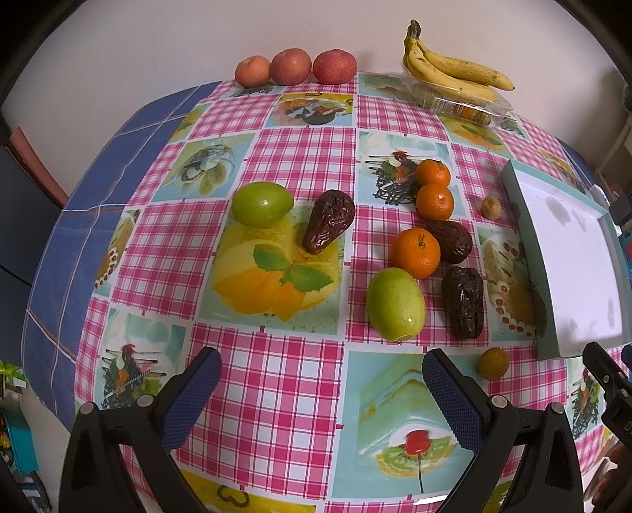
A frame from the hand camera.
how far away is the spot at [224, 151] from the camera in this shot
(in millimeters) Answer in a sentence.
That's 263 millimetres.

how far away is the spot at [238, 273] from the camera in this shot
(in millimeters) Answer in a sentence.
That's 196 millimetres.

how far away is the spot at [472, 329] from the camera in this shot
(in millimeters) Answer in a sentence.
That's 151 millimetres.

